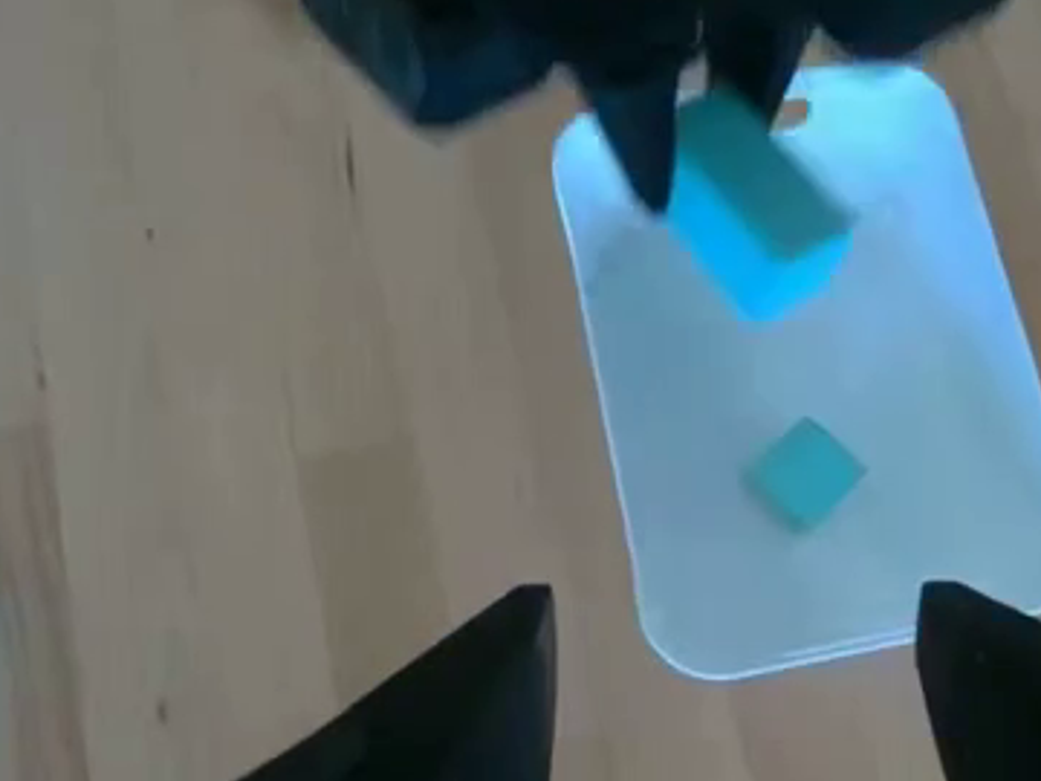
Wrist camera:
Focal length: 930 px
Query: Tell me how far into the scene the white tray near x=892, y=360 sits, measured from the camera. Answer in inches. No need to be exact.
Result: Approximately 15 in.
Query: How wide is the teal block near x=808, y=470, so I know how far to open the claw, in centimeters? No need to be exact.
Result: Approximately 3 cm.
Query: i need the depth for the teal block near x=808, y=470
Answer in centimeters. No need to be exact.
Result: Approximately 34 cm.
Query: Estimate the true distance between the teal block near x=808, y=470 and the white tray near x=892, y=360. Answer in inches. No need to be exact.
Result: Approximately 3 in.
